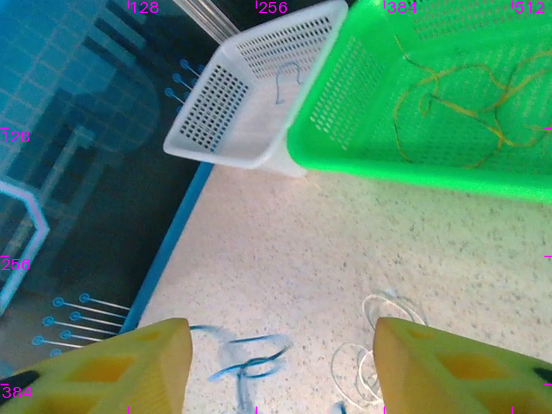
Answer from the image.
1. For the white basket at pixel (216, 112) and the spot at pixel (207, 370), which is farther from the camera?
The white basket at pixel (216, 112)
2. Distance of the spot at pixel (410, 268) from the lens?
Approx. 33.9 cm
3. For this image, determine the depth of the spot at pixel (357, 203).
Approx. 41.9 cm
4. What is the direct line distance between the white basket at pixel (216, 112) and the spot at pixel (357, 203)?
Approx. 40.5 cm
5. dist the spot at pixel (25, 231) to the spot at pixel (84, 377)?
Approx. 64.0 cm
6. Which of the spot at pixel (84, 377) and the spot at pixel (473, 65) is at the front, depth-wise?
The spot at pixel (84, 377)
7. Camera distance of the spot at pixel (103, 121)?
Approx. 63.4 cm
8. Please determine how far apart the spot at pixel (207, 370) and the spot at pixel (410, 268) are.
Approx. 31.1 cm
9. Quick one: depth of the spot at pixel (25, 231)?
Approx. 57.5 cm
